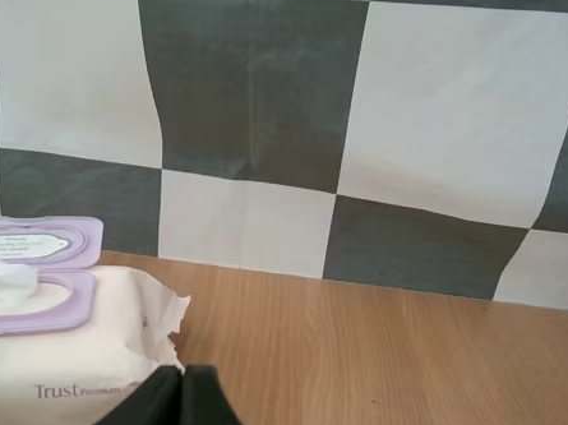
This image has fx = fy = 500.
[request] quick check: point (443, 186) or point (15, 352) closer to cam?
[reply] point (15, 352)
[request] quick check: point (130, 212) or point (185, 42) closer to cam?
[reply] point (185, 42)
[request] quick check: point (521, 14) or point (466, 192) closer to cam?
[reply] point (521, 14)
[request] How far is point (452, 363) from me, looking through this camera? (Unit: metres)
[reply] 0.371 m
